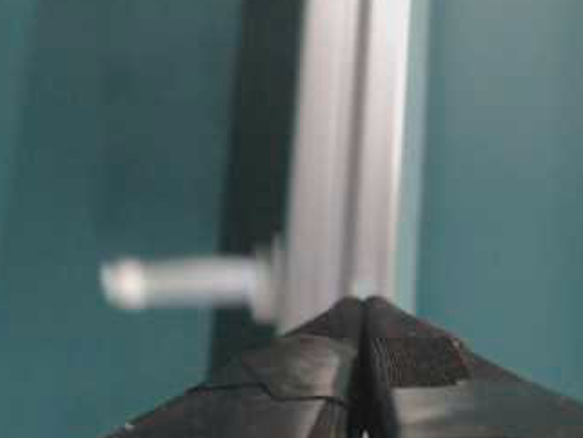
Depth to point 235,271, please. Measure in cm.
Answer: About 34.7 cm.
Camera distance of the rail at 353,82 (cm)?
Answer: About 34.5 cm.
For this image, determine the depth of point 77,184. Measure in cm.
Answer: About 38.2 cm.
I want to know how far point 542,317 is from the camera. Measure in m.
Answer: About 0.356 m.
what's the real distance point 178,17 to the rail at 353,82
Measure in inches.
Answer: About 3.0 in.
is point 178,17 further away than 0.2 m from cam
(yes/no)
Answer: Yes.
